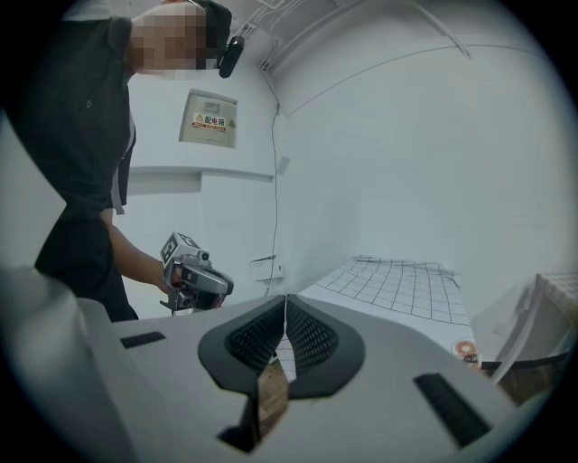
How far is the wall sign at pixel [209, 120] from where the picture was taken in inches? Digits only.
36.1
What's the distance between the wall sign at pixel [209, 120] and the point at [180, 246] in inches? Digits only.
51.1
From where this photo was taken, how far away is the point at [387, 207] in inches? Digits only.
29.1
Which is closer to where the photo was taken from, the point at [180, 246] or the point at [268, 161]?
point at [180, 246]
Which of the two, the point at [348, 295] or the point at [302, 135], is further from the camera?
point at [302, 135]
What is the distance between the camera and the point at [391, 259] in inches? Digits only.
28.6
